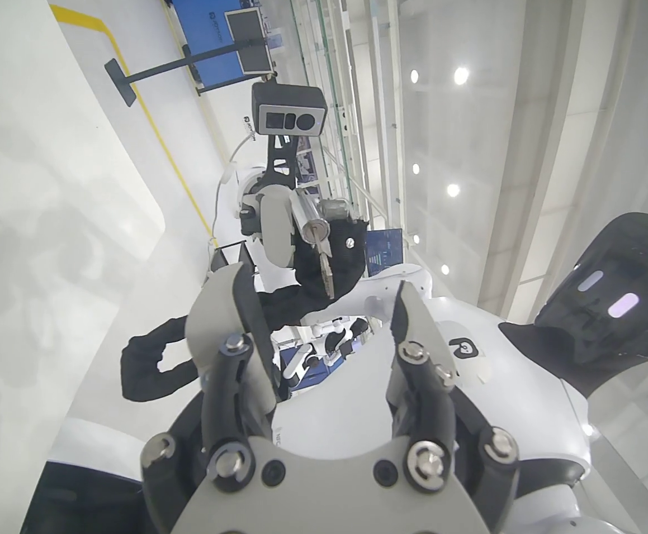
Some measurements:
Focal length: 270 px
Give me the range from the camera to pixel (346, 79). about 5195 mm
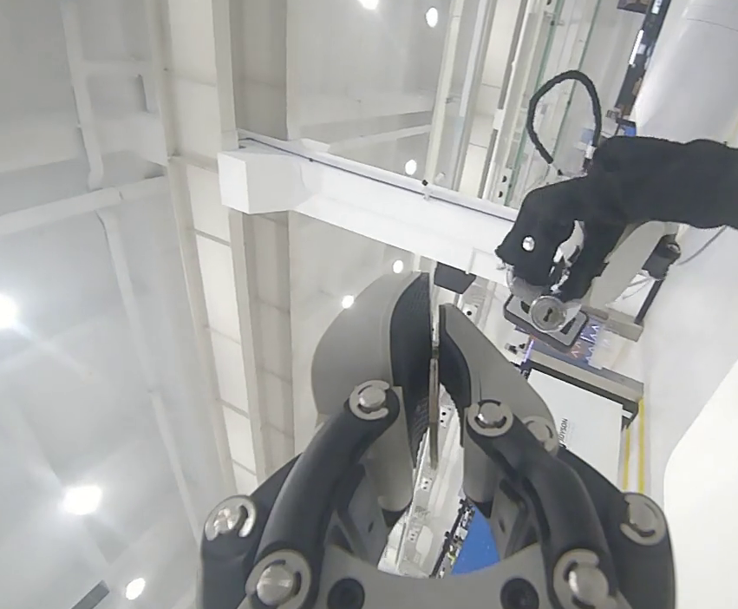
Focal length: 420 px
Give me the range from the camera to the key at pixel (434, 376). about 119 mm
